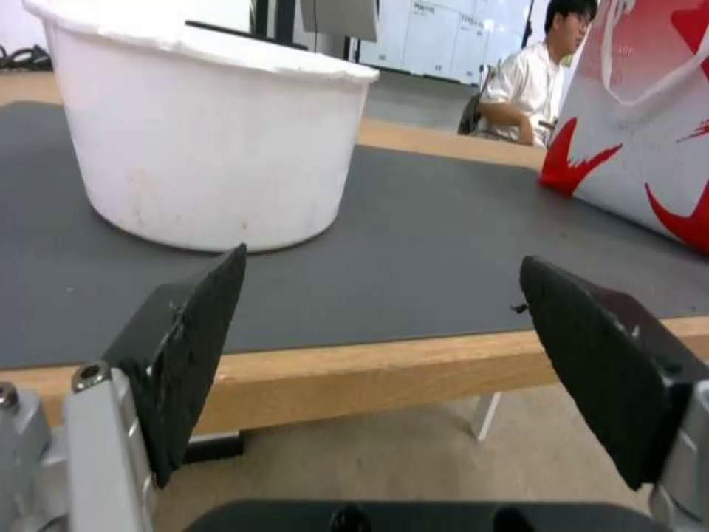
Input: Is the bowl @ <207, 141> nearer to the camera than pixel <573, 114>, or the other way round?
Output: The bowl @ <207, 141>.
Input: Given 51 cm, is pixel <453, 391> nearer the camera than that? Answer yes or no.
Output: Yes.
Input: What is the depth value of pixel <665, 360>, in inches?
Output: 3 in.
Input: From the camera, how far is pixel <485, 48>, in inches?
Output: 122 in.
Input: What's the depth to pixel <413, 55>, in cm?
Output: 288 cm.
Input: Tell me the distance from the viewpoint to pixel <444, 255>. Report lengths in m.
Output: 0.31 m.
